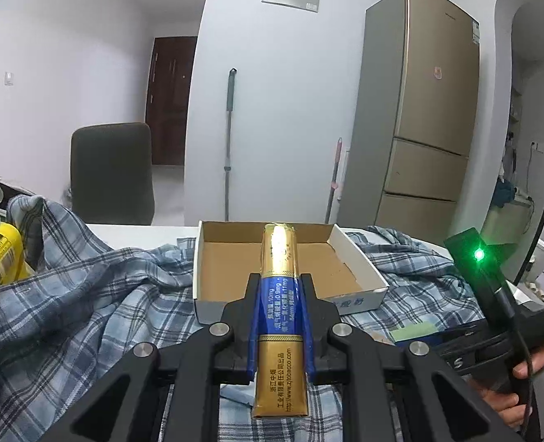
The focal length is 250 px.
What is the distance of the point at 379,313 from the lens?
0.31m

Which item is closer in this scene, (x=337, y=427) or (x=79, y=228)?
(x=337, y=427)

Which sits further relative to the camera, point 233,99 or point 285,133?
point 285,133

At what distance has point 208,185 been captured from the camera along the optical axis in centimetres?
142.9

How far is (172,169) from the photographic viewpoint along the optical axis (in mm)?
3805

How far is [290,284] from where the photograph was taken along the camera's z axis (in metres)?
0.10

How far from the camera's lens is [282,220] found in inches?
62.06

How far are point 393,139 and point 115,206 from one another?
48.68 inches

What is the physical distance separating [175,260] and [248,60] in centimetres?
123.8

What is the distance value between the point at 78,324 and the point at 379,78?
4.552ft

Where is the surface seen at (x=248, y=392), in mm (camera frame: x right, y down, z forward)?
(-20, 137, 168)

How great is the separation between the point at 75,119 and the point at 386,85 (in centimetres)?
246.9

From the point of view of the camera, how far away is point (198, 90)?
47.33 inches

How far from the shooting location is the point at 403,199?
105.8cm

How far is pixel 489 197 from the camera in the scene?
1.22m

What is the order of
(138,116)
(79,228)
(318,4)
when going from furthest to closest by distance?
(138,116) → (318,4) → (79,228)

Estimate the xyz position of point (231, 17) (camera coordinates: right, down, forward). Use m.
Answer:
(-0.235, -1.117, 1.043)

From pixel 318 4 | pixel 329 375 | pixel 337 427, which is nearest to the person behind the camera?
pixel 329 375

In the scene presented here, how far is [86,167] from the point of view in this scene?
0.78 meters

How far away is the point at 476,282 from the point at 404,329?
17.5 centimetres

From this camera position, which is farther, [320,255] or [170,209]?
[170,209]

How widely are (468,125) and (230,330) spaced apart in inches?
55.64

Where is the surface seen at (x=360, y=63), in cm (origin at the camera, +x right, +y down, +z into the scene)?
(51.7, -93.3, 121.7)
